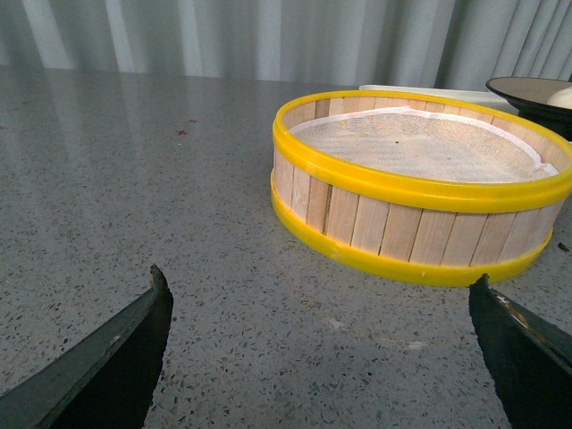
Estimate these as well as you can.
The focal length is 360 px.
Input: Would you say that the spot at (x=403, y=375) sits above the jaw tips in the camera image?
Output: No.
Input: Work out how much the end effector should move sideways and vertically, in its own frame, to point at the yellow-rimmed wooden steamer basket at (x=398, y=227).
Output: Right by 5.5 centimetres; down by 3.5 centimetres.
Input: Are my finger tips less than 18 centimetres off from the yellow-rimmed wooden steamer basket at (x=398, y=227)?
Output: Yes.
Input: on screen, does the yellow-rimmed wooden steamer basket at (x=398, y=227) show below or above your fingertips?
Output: Above.
